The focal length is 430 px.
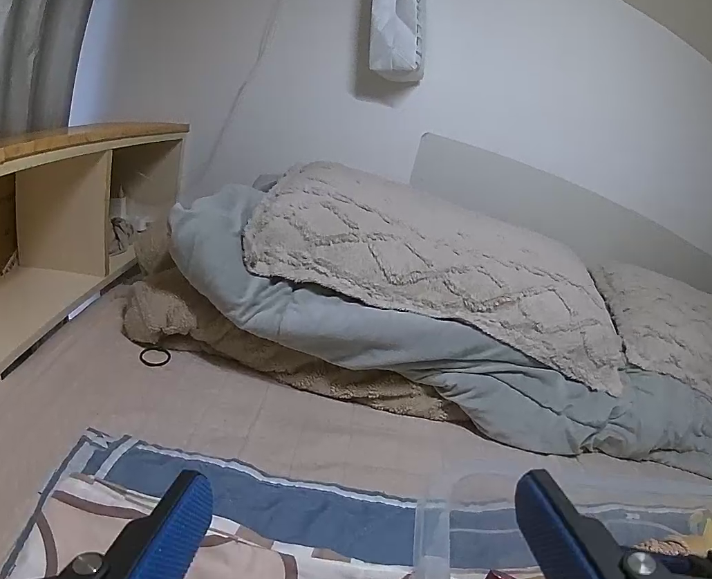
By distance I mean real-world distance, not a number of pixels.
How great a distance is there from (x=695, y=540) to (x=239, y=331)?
62.7cm

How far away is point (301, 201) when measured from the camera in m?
0.68

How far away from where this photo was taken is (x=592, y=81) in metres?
0.88

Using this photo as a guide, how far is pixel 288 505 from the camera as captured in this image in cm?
40.5

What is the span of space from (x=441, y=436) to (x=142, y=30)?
1154 mm

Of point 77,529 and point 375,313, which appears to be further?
point 375,313

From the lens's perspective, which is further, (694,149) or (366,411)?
(694,149)

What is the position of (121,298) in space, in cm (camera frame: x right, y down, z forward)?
(-44.1, 0.2, 71.7)

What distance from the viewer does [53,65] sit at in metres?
0.69

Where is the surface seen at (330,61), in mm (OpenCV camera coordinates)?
(-59, -541, 897)

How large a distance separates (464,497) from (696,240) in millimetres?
1286

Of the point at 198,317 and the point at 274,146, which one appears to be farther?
the point at 274,146

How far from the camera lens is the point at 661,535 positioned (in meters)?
0.26

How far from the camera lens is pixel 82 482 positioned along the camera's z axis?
32.2cm

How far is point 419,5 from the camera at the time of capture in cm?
77.1

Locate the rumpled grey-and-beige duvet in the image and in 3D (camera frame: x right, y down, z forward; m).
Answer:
(434,302), at (0.118, 0.018, 0.633)

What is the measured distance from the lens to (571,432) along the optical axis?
60.4cm

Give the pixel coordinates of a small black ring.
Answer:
(155, 357)

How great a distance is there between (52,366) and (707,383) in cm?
121.7
